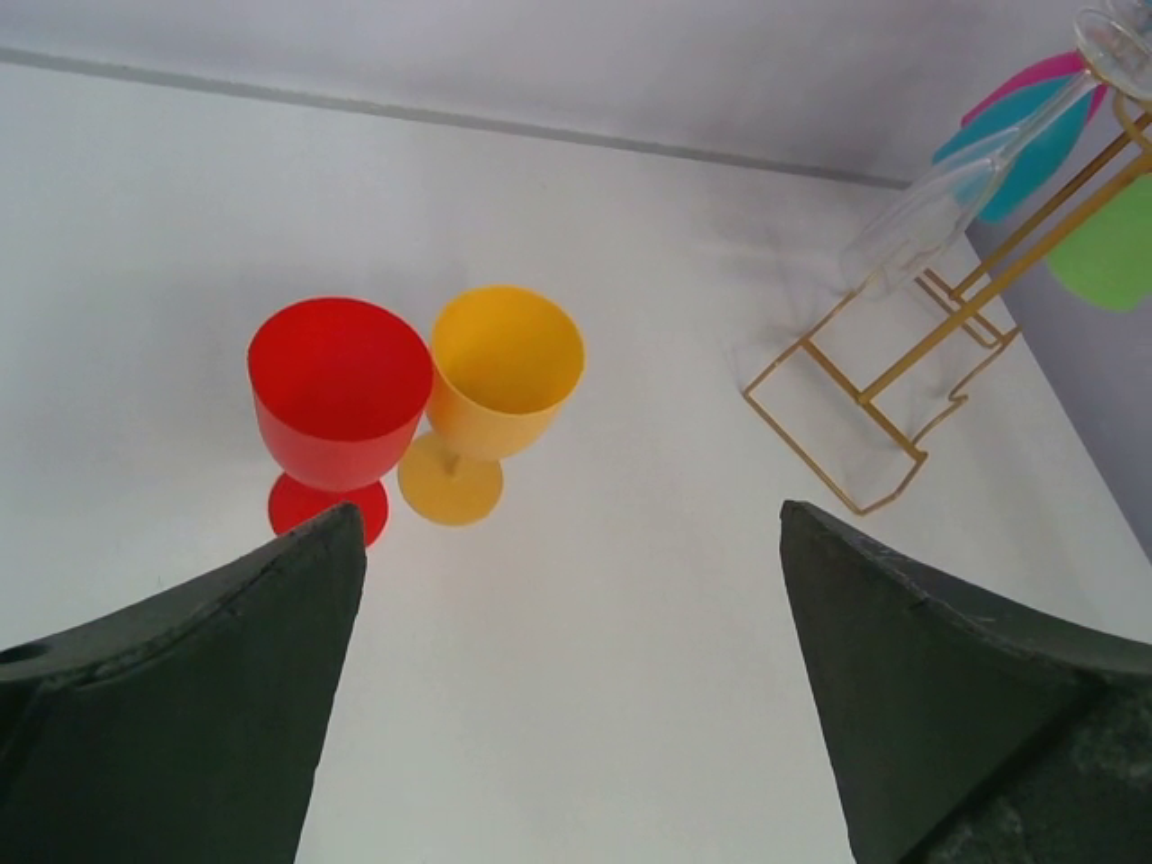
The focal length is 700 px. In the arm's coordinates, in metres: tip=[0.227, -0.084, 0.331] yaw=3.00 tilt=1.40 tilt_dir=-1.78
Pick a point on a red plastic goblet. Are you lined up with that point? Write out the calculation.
Red plastic goblet: at (342, 373)
Where the gripper would land if lowered vertically: (398, 717)
Offset right in the picture ≈ -0.061 m
Offset up in the picture ≈ 0.156 m
Picture right, in the arm's axes = (cos(yaw), sin(yaw)) = (cos(3.00), sin(3.00)) = (-0.990, 0.141)
Picture up, in the arm's axes = (-sin(yaw), cos(yaw)) = (-0.141, -0.990)
Move = offset right * picture right + offset up * picture up = -0.061 * (-0.990, 0.141) + 0.156 * (-0.141, -0.990) = (0.038, -0.163) m
Goal = tip + move = (0.227, -0.084) + (0.038, -0.163) = (0.265, -0.247) m
Distance to move = sqrt(0.038^2 + (-0.163)^2) = 0.167 m
Lined up (within 0.02 m)? 0.167 >= 0.02, so no
